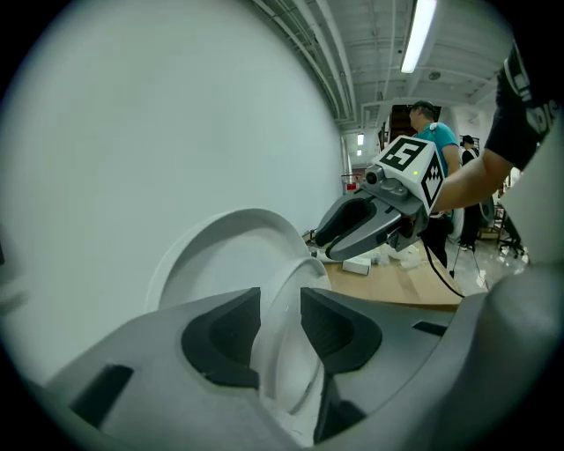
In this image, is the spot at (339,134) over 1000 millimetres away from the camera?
yes

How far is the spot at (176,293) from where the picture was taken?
about 109 millimetres

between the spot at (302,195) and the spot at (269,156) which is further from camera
the spot at (302,195)

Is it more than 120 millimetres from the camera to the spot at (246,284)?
yes

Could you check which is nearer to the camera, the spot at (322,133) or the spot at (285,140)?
the spot at (285,140)

